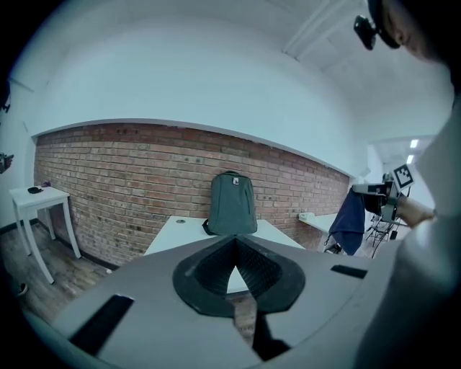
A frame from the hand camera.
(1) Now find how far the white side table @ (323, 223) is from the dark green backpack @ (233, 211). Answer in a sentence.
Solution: In the real scene, the dark green backpack @ (233, 211) and the white side table @ (323, 223) are separated by 1.012 metres, point to point.
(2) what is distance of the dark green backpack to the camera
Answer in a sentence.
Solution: In this image, the depth of the dark green backpack is roughly 0.597 metres.
